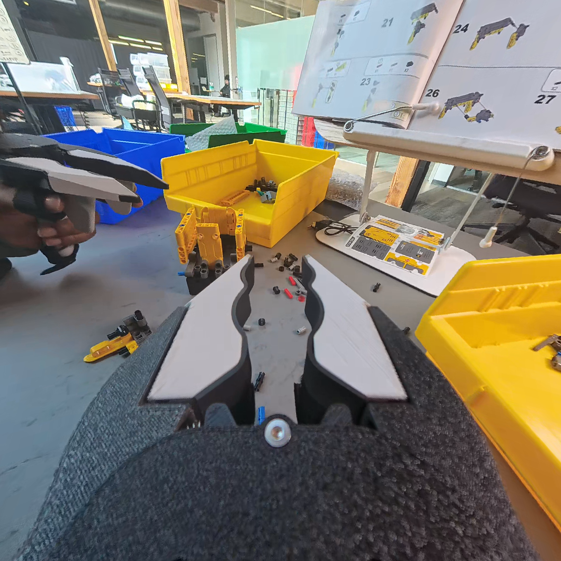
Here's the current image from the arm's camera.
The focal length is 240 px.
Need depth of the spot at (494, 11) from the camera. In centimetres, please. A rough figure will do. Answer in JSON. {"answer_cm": 23}
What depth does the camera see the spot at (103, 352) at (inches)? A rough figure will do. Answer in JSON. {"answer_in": 8}
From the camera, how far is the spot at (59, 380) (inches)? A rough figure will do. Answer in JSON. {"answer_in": 8}
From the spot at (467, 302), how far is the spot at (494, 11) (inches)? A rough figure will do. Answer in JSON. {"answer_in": 11}
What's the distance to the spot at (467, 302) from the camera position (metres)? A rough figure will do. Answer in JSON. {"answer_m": 0.20}
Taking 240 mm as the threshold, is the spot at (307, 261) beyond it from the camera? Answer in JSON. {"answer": false}
